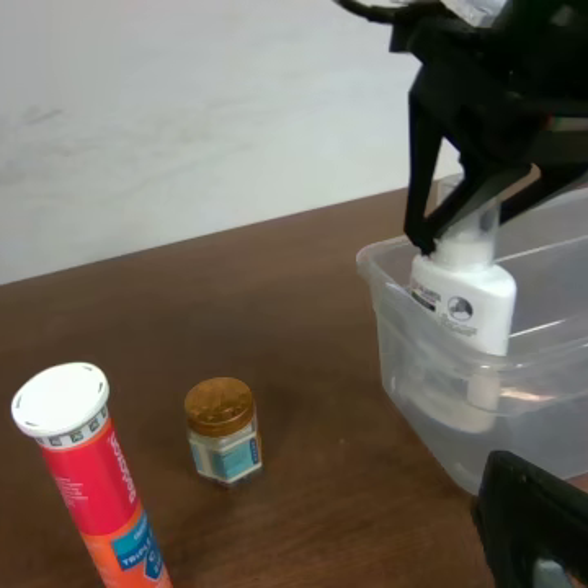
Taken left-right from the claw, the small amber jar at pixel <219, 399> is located 0.4 cm left.
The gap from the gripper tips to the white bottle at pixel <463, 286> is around 19.9 cm.
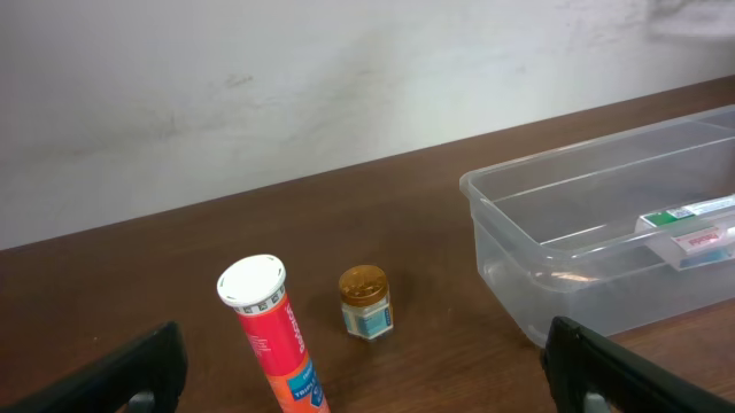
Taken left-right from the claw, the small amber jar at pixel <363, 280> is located 0.4 cm left.
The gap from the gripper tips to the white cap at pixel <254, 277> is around 9.8 cm.
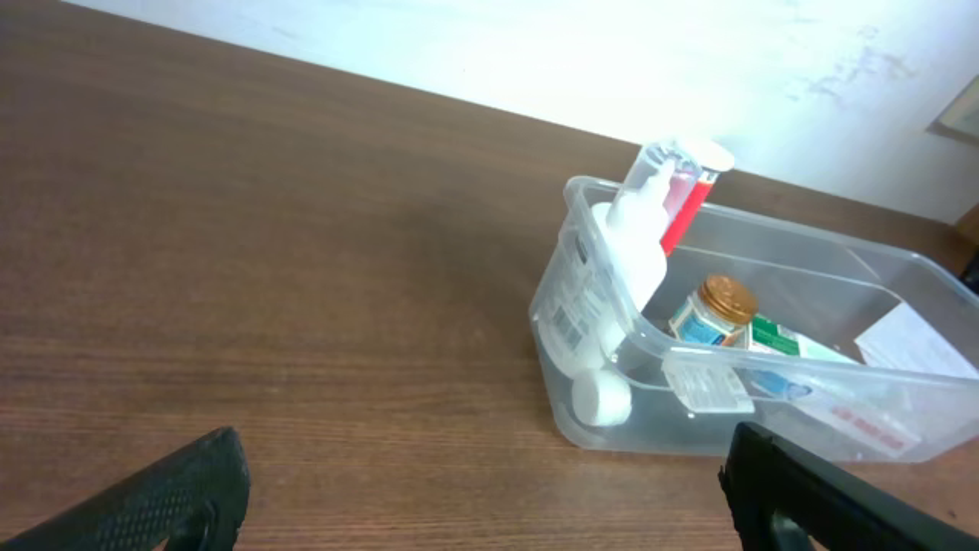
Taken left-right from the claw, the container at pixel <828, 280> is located 26.3 cm right.
